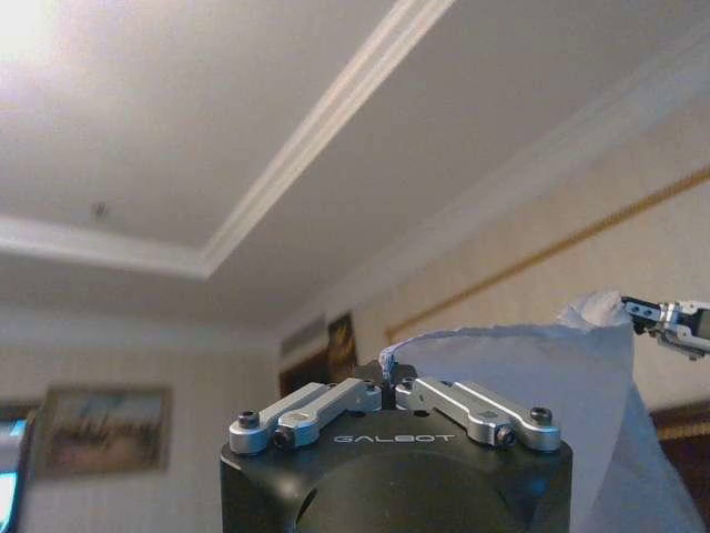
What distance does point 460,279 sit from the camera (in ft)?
7.838

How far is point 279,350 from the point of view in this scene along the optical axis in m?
3.753

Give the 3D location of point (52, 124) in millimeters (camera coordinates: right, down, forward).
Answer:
(-1168, -565, 1661)

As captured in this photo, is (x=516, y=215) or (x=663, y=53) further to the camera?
(x=516, y=215)

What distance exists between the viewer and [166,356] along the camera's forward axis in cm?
322.6

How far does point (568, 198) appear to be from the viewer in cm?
200.6

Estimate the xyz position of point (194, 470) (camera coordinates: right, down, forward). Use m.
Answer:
(-1.115, 1.357, 2.980)

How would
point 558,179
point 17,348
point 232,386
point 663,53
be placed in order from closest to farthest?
point 663,53 → point 558,179 → point 17,348 → point 232,386

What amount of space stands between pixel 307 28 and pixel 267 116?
1.397 ft

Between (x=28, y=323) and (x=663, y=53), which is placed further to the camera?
(x=28, y=323)

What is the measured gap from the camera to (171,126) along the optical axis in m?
1.763

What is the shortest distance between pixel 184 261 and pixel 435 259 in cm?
148.5

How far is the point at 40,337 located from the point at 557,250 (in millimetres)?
3105

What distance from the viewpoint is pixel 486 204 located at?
231.3 cm

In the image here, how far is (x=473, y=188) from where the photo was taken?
2.316 m

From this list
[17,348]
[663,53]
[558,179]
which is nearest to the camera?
[663,53]

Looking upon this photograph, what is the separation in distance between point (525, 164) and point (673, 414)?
1232 millimetres

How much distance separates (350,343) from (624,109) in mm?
2048

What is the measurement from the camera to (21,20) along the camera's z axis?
129.9 cm

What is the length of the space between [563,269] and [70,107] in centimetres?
211.6

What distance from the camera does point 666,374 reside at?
1.636 m

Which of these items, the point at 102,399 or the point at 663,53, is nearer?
the point at 663,53

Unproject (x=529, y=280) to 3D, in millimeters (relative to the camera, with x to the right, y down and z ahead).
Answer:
(824, 38, 2084)
